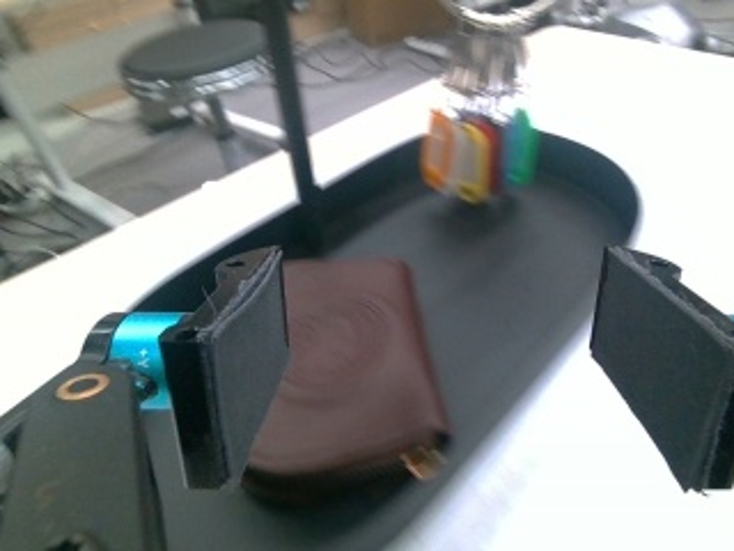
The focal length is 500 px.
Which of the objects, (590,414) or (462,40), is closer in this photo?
(590,414)

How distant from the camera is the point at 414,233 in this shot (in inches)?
11.50

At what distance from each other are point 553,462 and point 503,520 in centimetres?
3.0

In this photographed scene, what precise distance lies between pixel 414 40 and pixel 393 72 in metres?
0.362

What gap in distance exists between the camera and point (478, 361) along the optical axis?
21.9cm

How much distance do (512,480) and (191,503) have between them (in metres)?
0.118

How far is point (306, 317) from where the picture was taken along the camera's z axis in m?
0.207

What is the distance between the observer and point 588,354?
216mm

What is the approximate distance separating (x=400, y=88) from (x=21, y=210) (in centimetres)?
140.6

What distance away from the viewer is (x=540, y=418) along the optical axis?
196 mm

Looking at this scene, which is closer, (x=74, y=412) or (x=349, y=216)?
(x=74, y=412)

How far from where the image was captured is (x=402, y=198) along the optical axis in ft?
1.040

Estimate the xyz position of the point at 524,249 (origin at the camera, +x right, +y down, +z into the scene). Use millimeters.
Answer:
(87, -15, 271)

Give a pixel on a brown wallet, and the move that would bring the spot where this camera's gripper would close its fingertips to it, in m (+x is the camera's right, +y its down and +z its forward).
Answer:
[352,354], offset (-0.022, 0.022, 0.077)

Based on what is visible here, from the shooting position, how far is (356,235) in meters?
0.296

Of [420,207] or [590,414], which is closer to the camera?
[590,414]

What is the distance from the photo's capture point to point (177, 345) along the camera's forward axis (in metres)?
0.074

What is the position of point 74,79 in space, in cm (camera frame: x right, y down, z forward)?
(-86.4, -58.2, 152.0)
